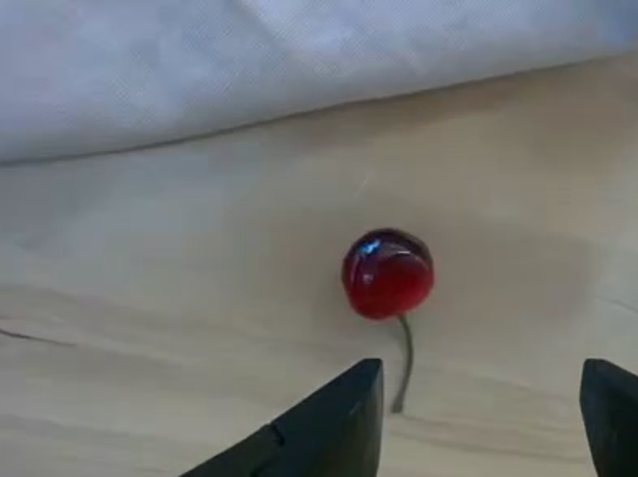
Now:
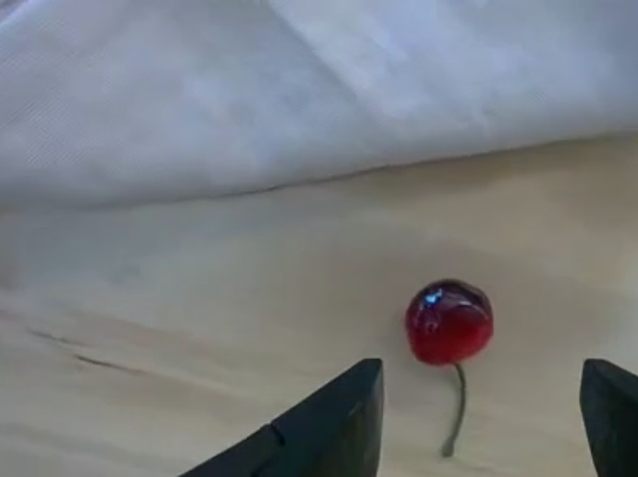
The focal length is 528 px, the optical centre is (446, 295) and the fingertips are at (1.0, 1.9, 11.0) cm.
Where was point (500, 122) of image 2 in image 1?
[429, 57]
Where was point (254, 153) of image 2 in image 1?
[160, 99]
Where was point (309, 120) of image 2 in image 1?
[218, 60]
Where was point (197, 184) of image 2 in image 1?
[103, 137]
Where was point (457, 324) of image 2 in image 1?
[397, 275]
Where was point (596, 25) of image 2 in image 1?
out of view
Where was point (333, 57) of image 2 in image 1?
out of view
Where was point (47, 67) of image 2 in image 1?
out of view
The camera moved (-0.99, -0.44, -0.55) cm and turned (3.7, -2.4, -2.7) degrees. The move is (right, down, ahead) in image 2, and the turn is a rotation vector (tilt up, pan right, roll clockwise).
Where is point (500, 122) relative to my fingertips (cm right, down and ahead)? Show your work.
Same point in image 1: (429, 57)
Lens distortion: small
With the camera's turn undone = (429, 57) rotated by (-3.7, 2.4, 2.7) degrees = (461, 97)
Parallax in x = 461 - 500 = -39 px
Pixels from centre = 461 - 446 = 15 px
Depth = (focal length · move right - pixels from centre · move ahead) / parallax = (528 · (-0.99) - 15 · (-0.55)) / (-39) = (-522.72 - (-8.25)) / (-39) = -514.47 / (-39) = 13.2 cm
Right of the camera = (x - centre x) · depth / focal length = (500 - 446) · 13.2 / 528 = 1.3 cm
Down from the camera = (y - centre y) · depth / focal length = (122 - 295) · 13.2 / 528 = -4.3 cm
Offset = (right, down, depth) - fingertips = (1.3, -4.3, 13.2) - (1.0, 1.9, 11.0) = (0.3, -6.2, 2.2) cm
Would closing now pinch that exact spot? no
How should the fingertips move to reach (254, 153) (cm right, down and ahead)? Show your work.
Same point in image 1: (160, 99)
Lens distortion: small
With the camera's turn undone = (160, 99) rotated by (-3.7, 2.4, 2.7) degrees = (202, 128)
Parallax in x = 202 - 254 = -52 px
Pixels from centre = 202 - 446 = -244 px
Depth = (focal length · move right - pixels from centre · move ahead) / parallax = (528 · (-0.99) - (-244) · (-0.55)) / (-52) = (-522.72 - 134.2) / (-52) = -656.92 / (-52) = 12.6 cm
Right of the camera = (x - centre x) · depth / focal length = (254 - 446) · 12.6 / 528 = -4.6 cm
Down from the camera = (y - centre y) · depth / focal length = (153 - 295) · 12.6 / 528 = -3.4 cm
Offset = (right, down, depth) - fingertips = (-4.6, -3.4, 12.6) - (1.0, 1.9, 11.0) = (-5.6, -5.3, 1.6) cm
Would closing now pinch that exact spot? no
